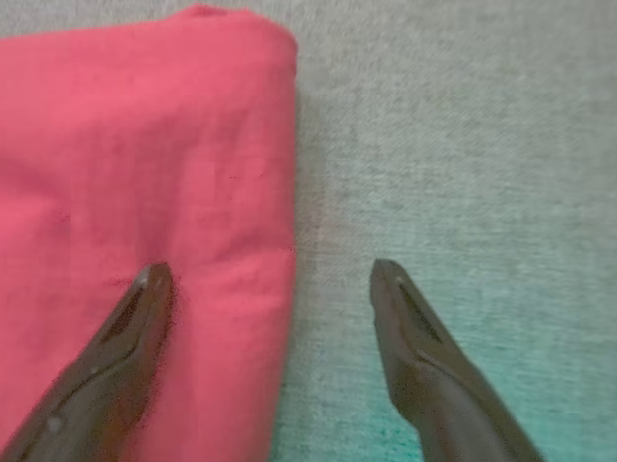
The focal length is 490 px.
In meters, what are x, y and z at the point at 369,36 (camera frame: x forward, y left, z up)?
(0.143, -0.017, 0.056)

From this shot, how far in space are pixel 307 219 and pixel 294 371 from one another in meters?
0.037

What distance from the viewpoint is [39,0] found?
15.9 centimetres

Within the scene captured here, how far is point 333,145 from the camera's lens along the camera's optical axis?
0.427ft

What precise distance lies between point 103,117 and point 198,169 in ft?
0.076

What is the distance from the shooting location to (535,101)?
132 millimetres

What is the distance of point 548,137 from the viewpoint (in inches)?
5.05

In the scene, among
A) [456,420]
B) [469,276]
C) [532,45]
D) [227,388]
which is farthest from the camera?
[532,45]

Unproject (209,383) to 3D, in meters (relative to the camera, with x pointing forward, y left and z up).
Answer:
(0.095, 0.019, -0.030)

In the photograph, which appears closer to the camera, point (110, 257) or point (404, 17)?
point (110, 257)

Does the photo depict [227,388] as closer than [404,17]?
Yes

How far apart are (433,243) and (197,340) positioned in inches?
2.34

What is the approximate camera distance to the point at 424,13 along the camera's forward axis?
5.72 inches

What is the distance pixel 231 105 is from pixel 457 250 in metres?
0.062

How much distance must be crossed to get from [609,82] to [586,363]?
0.074m

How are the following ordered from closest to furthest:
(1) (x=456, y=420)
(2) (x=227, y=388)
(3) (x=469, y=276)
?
(1) (x=456, y=420)
(2) (x=227, y=388)
(3) (x=469, y=276)

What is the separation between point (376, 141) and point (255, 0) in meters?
0.063

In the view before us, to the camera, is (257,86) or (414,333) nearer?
(414,333)

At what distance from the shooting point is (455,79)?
136 mm

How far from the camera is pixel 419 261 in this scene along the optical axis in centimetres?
11.8

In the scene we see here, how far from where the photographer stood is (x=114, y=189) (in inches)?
4.01

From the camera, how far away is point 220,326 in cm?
9.9

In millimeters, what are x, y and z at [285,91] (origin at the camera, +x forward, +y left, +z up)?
(113, 5, 32)
